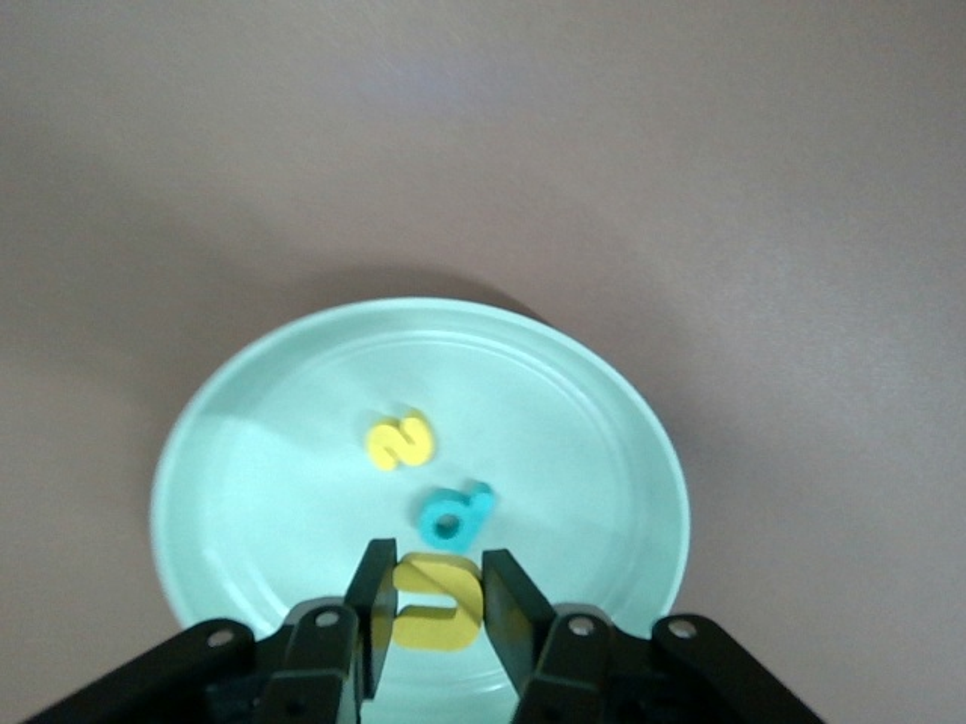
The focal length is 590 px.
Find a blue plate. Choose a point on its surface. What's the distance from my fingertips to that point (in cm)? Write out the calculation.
Where the fingertips would meet: at (448, 576), depth ~ 16.4 cm
Blue plate: at (269, 504), depth ~ 23.3 cm
Forward = object depth - fingertip depth = 23.3 - 16.4 = 6.9 cm
Right of the fingertips ~ -7.6 cm
Down from the fingertips ~ -0.4 cm
Distance = sqrt(forward**2 + right**2 + down**2) = sqrt(6.9**2 + (-7.6)**2 + (-0.4)**2) = 10.3 cm
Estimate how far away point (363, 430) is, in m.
0.224
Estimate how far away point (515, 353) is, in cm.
21.1
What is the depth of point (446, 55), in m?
0.189
